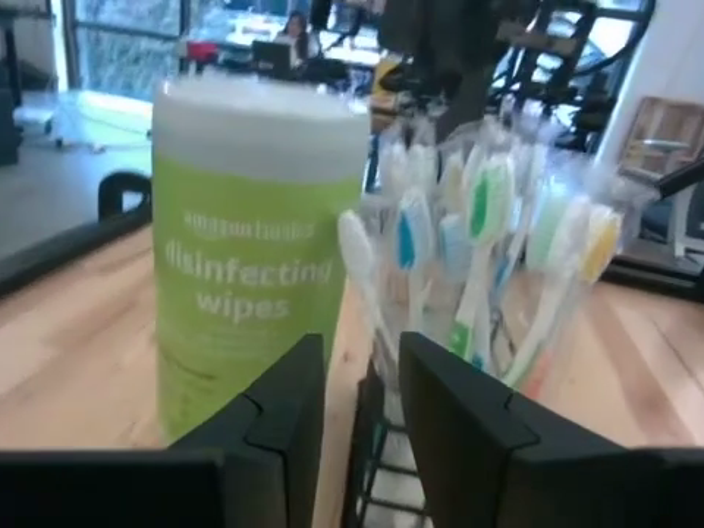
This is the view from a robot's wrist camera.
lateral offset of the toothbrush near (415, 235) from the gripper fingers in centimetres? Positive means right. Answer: 2.5
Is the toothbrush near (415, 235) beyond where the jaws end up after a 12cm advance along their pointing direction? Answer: no
